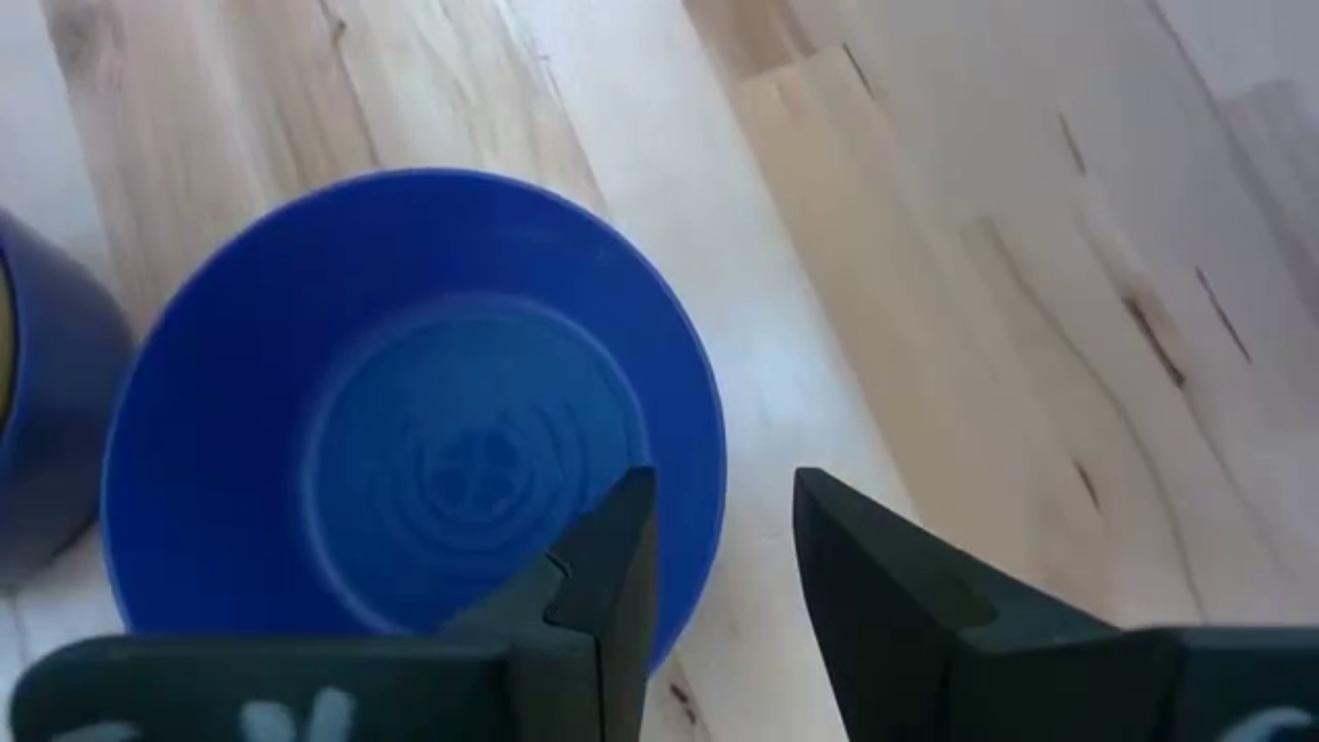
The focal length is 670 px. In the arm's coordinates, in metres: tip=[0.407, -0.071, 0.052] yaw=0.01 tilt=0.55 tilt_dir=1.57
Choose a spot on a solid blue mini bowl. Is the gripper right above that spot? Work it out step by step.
Solid blue mini bowl: pixel (413, 475)
Going straight down, the gripper lands at: (702, 493)
Offset right in the image ≈ -0.074 m
Offset up in the image ≈ 0.005 m
Image right, in the arm's axes = (cos(yaw), sin(yaw)) = (cos(0.01), sin(0.01)) = (1.000, 0.010)
Image up, in the arm's axes = (-sin(yaw), cos(yaw)) = (-0.010, 1.000)
Move = offset right × image right + offset up × image up = -0.074 × (1.000, 0.010) + 0.005 × (-0.010, 1.000) = (-0.074, 0.004) m
Target = tip + move = (0.407, -0.071) + (-0.074, 0.004) = (0.333, -0.067) m
Distance to move = √((-0.074)² + 0.004²) = 0.074 m
Lined up (within 0.02 m)? 0.074 ≥ 0.02, so no
